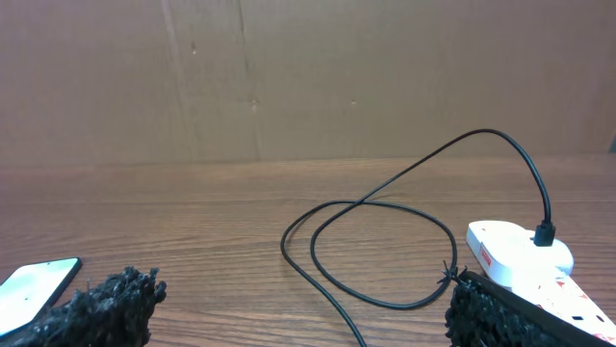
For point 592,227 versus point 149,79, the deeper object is point 149,79.
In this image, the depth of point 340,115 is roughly 599 millimetres.
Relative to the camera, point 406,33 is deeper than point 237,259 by 144 millimetres.
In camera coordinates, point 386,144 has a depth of 615 millimetres.
